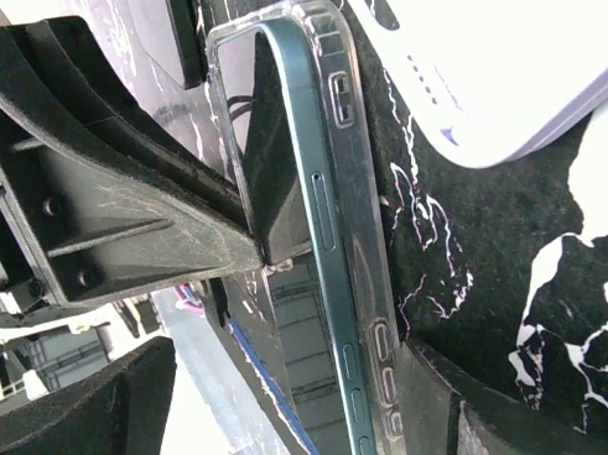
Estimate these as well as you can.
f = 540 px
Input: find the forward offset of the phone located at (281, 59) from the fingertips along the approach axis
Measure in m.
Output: 0.033 m
